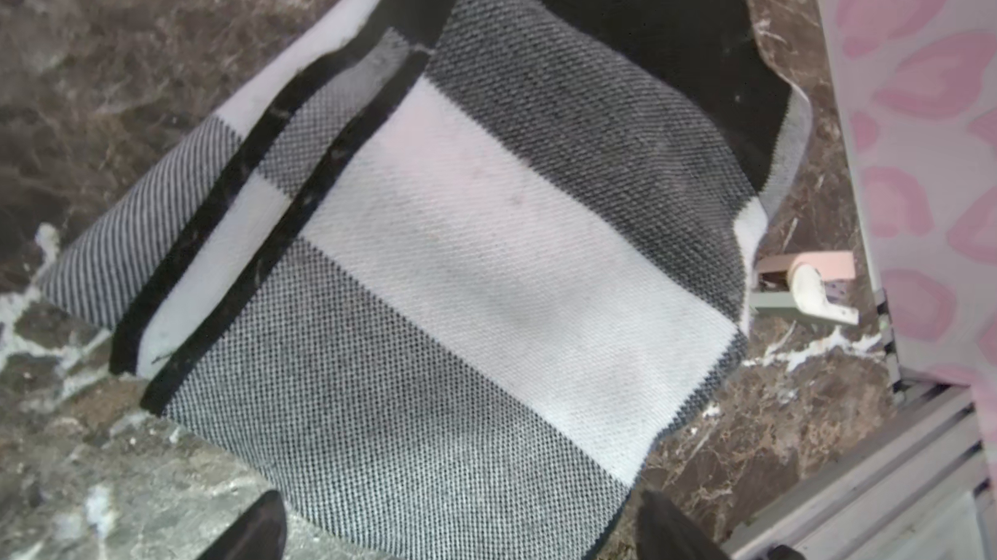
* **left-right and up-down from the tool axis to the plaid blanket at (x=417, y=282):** left: 16 mm; up: 21 mm
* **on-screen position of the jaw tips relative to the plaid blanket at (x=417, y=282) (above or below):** below
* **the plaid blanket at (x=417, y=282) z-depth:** 149 mm
